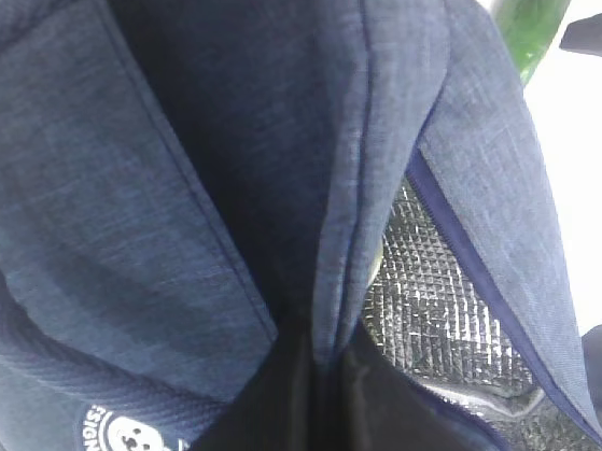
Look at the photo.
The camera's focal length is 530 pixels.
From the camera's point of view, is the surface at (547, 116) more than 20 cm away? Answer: yes
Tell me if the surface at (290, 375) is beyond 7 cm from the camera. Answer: yes
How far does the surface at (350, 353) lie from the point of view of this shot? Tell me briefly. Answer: Close to 9.9 cm.
